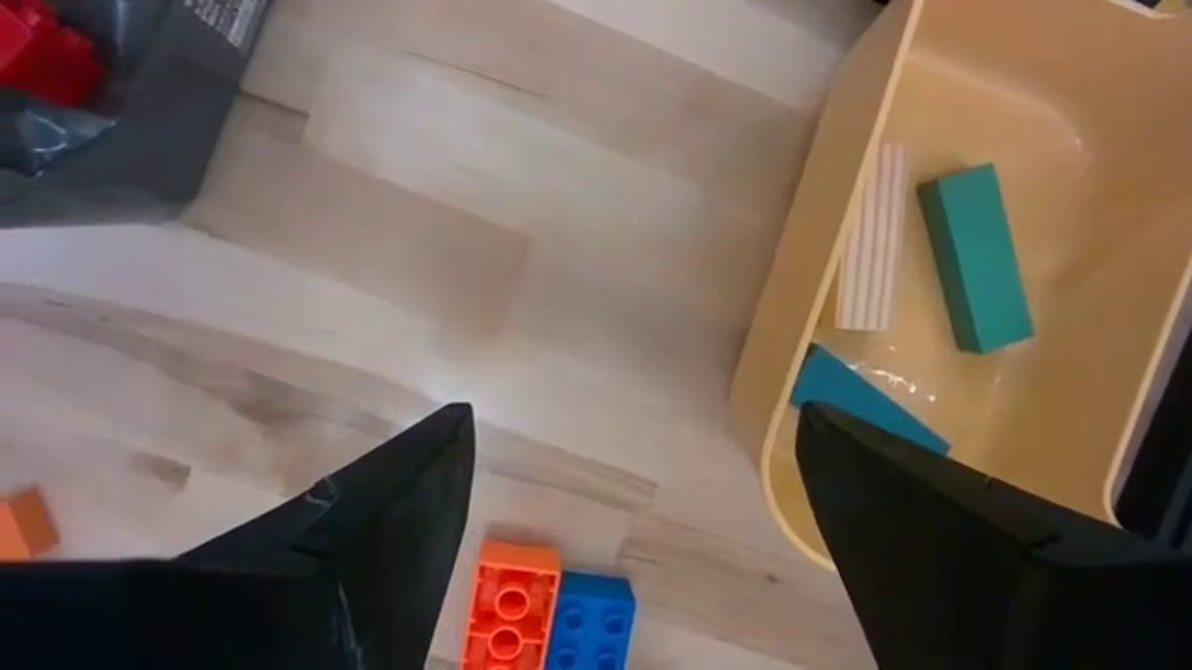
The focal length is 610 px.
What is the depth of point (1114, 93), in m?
0.23
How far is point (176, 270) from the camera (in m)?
0.23
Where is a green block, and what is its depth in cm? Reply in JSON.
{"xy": [961, 205], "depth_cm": 23.5}
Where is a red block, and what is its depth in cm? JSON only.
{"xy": [514, 592], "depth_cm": 23.4}
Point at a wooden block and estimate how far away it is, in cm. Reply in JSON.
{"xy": [866, 272], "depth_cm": 23.5}
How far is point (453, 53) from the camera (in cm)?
23.2
